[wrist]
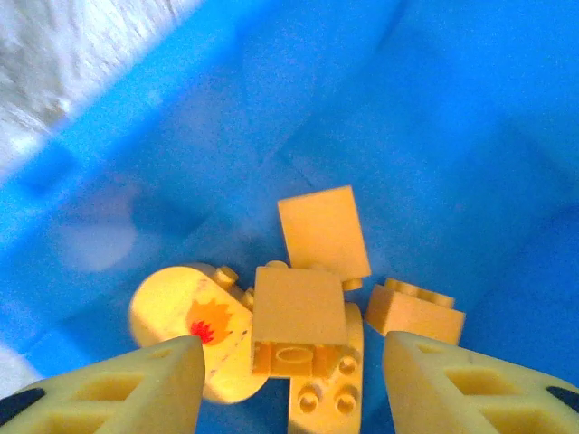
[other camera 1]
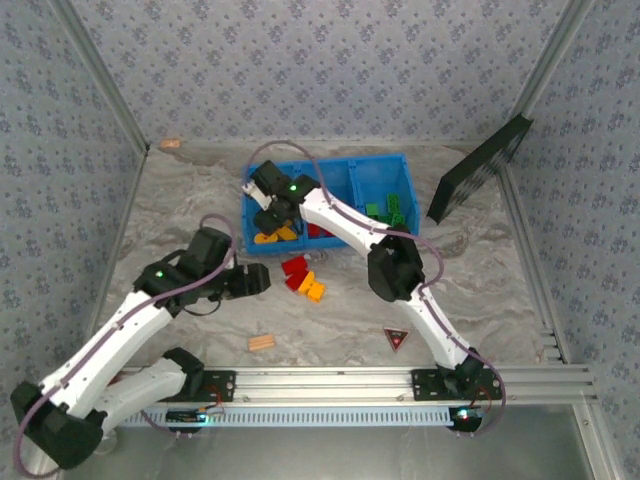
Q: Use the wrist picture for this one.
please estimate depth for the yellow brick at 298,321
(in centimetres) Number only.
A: 11.8
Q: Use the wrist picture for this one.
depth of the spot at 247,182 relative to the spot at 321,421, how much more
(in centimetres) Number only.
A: 2.6
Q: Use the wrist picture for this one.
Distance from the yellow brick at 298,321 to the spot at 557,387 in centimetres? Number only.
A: 7.1
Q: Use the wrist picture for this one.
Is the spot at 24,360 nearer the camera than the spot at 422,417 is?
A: no
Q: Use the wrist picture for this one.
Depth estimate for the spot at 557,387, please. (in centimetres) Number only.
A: 6.2
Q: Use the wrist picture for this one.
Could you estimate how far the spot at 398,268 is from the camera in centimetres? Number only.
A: 17.9
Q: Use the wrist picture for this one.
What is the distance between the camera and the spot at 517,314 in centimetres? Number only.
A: 14.9
